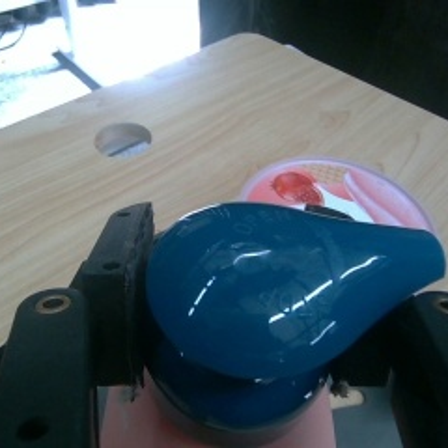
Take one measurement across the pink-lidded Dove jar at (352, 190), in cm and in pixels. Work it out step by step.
Real size ~ 8.2 cm
Endpoints: (257, 173), (417, 202)
Size in the image = sqrt((417 - 257)**2 + (202 - 173)**2) = 163 px
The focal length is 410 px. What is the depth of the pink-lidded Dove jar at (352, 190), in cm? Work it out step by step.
Depth = focal length * real size / size in the image = 410 * 8.2 / 163 = 20.6 cm
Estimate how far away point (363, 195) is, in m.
0.208
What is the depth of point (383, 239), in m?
0.078
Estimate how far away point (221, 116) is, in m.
0.380
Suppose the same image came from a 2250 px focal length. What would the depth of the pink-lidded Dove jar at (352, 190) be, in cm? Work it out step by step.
Depth = focal length * real size / size in the image = 2250 * 8.2 / 163 = 113.2 cm
